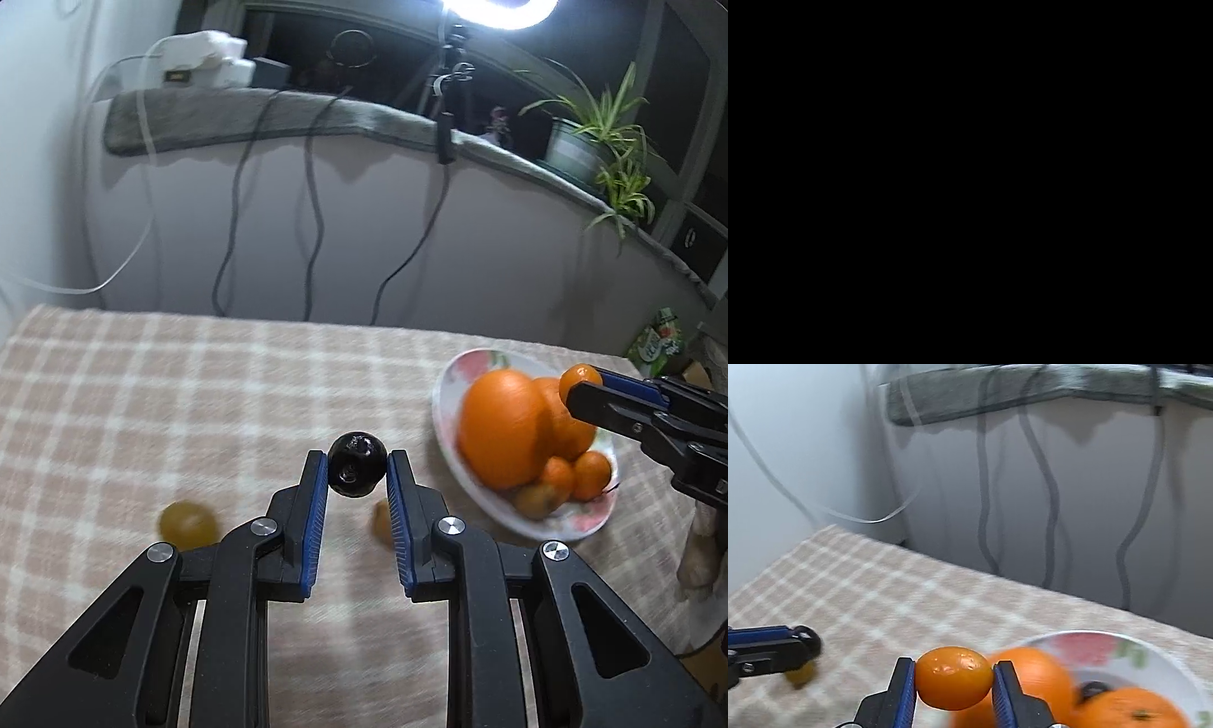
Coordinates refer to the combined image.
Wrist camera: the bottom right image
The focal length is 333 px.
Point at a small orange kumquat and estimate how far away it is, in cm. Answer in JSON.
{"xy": [954, 686], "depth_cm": 10.9}
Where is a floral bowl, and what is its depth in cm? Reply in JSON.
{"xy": [1186, 671], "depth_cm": 17.2}
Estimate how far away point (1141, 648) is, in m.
0.198
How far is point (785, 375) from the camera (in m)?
0.374
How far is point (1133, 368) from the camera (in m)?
0.266
